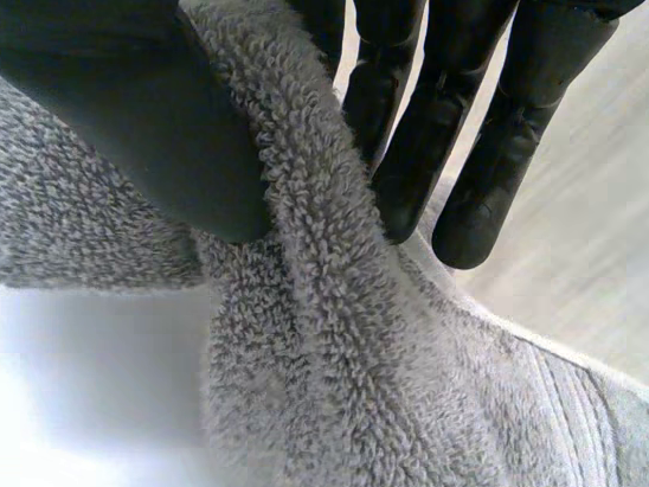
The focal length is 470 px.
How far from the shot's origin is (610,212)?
56.4 centimetres

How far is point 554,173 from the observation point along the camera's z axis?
1.980ft

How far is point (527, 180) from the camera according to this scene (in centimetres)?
62.3

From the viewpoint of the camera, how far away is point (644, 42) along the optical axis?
1.821ft

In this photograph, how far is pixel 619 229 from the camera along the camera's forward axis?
1.826 ft

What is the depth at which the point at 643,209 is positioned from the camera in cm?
54.4

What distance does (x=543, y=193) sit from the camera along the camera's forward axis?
61.0 centimetres

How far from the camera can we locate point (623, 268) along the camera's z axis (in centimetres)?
55.1
